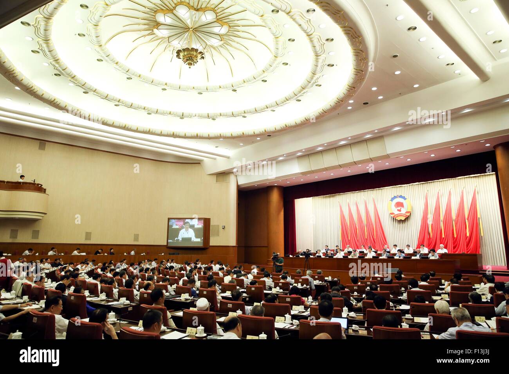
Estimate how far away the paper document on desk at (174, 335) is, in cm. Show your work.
Edge pixels: (161, 335), (187, 335)
Actual size ≈ 28.0 cm
Apparent size = 187 − 161 = 26 px
Focal length ≈ 330 px
Depth = focal length × actual size ÷ apparent size = 330 × 28.0 ÷ 26 = 355.4 cm
